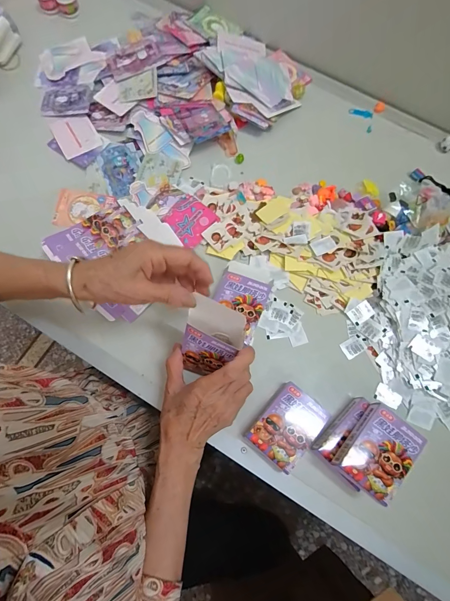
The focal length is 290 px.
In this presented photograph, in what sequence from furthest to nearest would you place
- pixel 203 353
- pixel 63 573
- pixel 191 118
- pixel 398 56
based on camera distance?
pixel 398 56, pixel 191 118, pixel 203 353, pixel 63 573

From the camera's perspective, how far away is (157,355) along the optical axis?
1.268 ft

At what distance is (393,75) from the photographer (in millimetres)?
634

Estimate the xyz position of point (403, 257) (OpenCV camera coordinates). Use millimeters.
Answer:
(252, -52, 453)

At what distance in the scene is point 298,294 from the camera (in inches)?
17.01

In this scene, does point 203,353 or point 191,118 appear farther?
point 191,118

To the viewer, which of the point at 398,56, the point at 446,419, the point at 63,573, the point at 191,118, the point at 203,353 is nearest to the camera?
the point at 63,573

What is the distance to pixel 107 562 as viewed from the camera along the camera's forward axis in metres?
0.205

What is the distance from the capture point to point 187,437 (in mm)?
298

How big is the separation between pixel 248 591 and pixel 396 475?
1.811 feet

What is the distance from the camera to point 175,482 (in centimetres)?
28.9

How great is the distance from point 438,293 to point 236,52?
1.724 feet

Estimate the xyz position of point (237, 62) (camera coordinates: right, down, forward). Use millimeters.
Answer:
(15, -385, 573)

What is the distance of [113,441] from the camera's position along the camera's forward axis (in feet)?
0.907

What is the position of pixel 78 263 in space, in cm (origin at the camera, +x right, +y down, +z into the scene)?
(-14.2, -3.0, 27.6)

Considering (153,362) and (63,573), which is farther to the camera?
(153,362)

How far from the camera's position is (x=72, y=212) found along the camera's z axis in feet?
1.508

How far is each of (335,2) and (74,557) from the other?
31.27 inches

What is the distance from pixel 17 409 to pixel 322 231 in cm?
42.7

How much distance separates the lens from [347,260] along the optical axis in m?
0.435

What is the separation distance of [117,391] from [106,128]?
1.399 feet

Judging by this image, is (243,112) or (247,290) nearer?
(247,290)

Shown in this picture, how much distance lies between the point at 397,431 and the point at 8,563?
1.233ft
